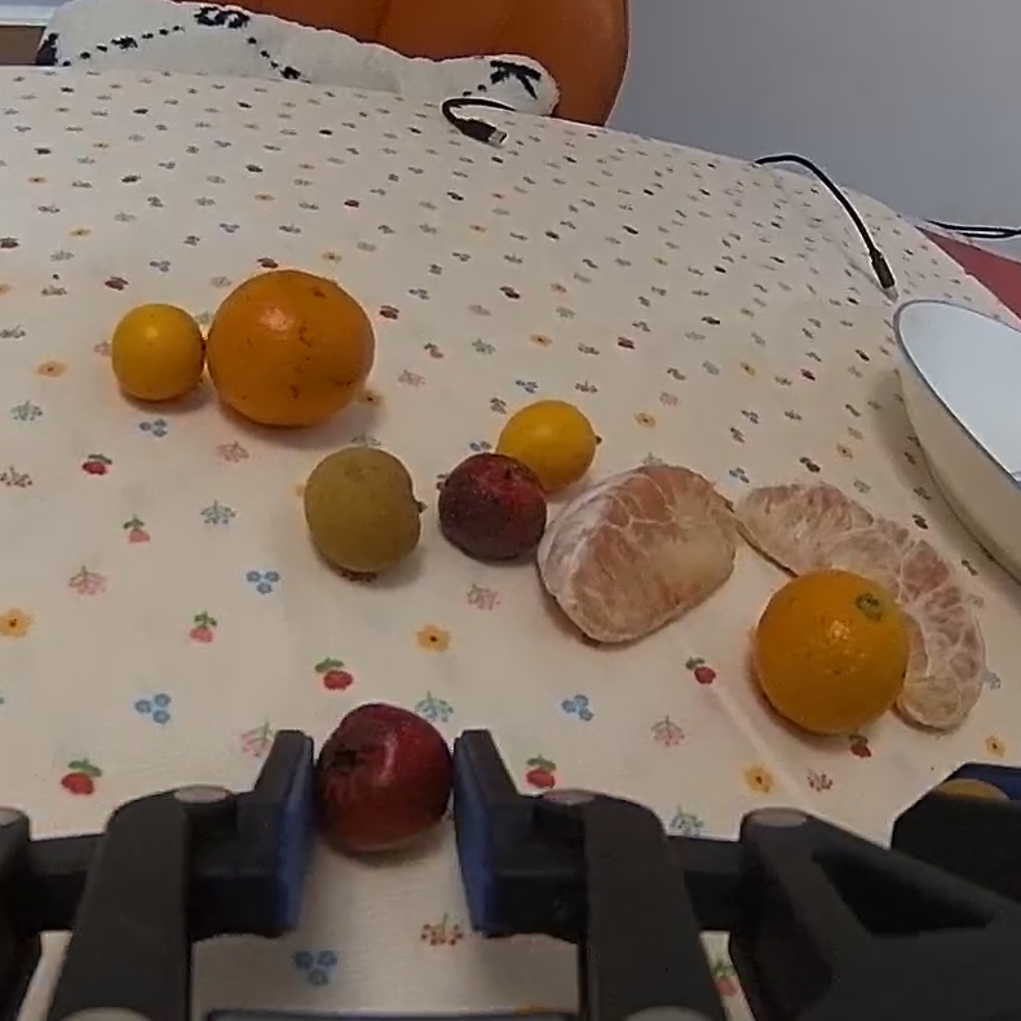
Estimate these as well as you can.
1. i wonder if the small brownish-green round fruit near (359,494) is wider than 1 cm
Yep
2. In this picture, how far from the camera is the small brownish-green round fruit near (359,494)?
207 mm
